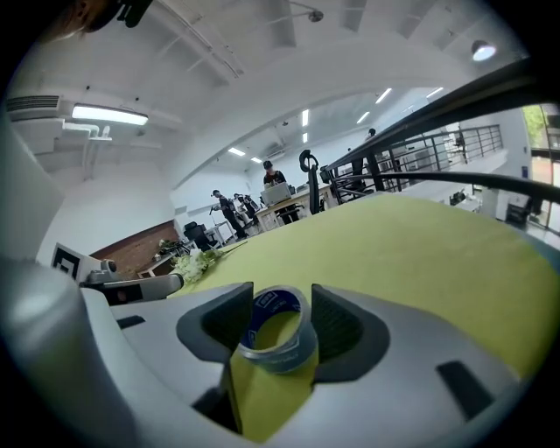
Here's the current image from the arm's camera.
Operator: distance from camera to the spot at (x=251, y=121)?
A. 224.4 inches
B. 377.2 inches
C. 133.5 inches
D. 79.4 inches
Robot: D. 79.4 inches
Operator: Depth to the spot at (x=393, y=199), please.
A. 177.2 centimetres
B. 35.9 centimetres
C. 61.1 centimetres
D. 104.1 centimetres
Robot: B. 35.9 centimetres
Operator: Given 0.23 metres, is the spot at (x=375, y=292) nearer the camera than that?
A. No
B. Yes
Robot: B. Yes
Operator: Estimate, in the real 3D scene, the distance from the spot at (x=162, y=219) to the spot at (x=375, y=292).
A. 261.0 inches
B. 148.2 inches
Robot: B. 148.2 inches
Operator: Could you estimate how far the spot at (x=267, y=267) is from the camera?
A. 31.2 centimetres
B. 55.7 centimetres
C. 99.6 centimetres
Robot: A. 31.2 centimetres
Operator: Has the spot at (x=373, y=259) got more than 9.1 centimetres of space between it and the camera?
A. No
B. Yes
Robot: B. Yes
